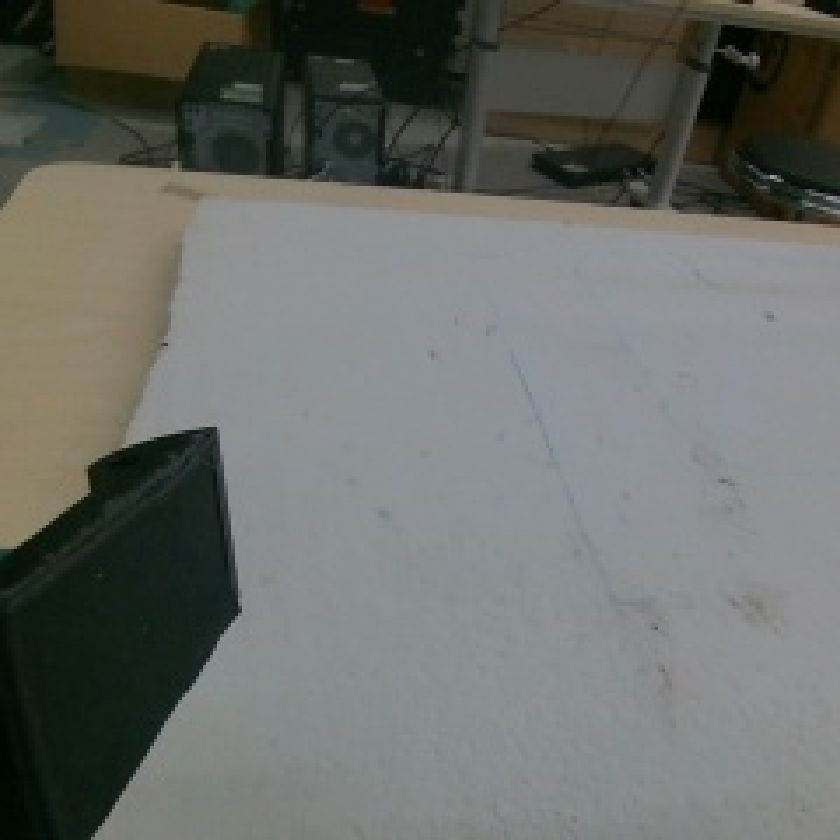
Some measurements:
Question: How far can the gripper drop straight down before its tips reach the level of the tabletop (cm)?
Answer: 9

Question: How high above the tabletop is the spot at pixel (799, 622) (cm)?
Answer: 0

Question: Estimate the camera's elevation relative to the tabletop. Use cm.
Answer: 16

